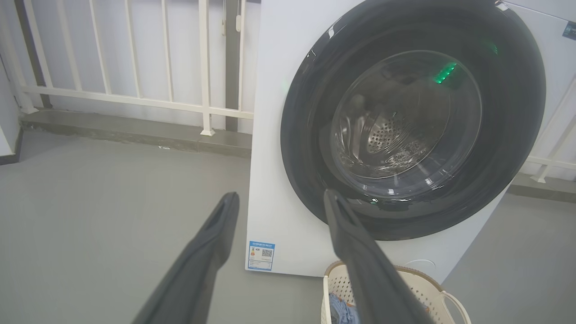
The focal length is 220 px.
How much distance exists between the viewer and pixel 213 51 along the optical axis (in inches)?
46.34

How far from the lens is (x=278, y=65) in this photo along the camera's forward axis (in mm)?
385

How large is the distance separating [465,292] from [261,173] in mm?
748

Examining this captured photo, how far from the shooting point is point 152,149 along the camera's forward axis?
50.42 inches

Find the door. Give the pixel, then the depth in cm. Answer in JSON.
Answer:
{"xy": [297, 135], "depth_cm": 41.5}

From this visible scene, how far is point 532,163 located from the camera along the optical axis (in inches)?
52.72

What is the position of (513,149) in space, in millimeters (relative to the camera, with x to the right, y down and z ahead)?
(436, -45, 408)

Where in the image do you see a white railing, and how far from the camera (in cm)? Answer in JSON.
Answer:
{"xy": [135, 99], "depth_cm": 128.1}

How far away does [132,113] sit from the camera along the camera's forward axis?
1431 millimetres

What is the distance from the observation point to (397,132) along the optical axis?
19.15 inches

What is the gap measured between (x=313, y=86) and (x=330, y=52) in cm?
5.8

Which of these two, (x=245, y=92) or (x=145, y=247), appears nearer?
(x=145, y=247)

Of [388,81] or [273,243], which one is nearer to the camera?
[388,81]

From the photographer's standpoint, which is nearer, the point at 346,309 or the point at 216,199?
the point at 346,309

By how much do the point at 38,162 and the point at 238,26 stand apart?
1.18 metres

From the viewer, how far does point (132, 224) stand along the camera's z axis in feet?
2.49

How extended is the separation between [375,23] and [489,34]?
18.3 centimetres

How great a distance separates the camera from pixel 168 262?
647mm

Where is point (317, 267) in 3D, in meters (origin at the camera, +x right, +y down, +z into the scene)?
(0.084, 0.264, 0.615)
